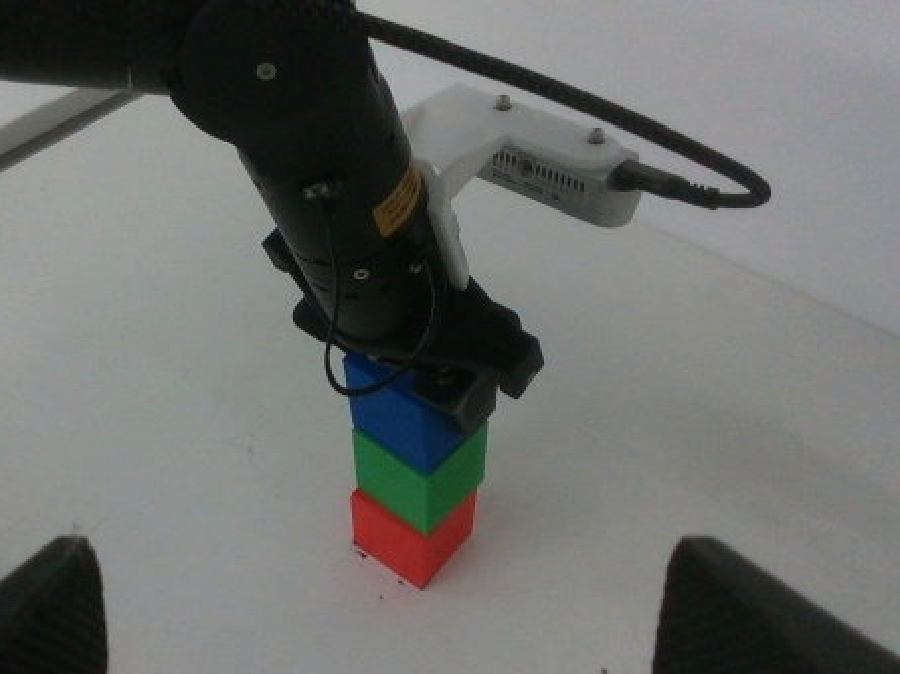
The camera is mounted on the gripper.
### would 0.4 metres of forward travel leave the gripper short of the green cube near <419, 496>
no

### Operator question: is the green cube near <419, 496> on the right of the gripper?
yes

